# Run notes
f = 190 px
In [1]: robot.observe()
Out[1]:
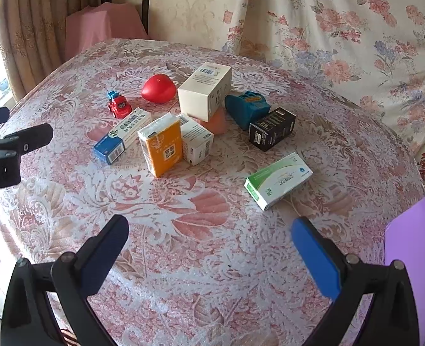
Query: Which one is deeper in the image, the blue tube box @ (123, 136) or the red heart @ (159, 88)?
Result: the red heart
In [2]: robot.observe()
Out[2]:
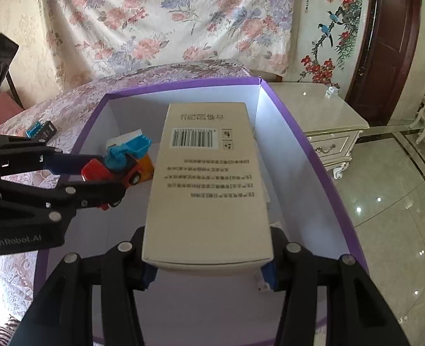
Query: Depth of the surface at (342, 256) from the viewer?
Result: ~6.5 centimetres
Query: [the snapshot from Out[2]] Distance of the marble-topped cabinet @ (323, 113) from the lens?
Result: ~79.6 centimetres
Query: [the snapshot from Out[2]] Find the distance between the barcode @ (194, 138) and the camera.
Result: ~9.7 centimetres
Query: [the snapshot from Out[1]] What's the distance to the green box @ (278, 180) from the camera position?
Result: ~25.5 centimetres
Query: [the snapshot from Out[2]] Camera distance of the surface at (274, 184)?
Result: ~26.2 centimetres
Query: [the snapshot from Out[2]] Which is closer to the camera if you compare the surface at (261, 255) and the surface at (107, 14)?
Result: the surface at (261, 255)
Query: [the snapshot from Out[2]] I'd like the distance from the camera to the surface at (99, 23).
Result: ~54.7 centimetres
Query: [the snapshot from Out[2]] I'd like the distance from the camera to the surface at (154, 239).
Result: ~7.0 centimetres
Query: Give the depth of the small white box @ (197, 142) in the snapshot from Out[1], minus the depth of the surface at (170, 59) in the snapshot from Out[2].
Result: -51.7 centimetres
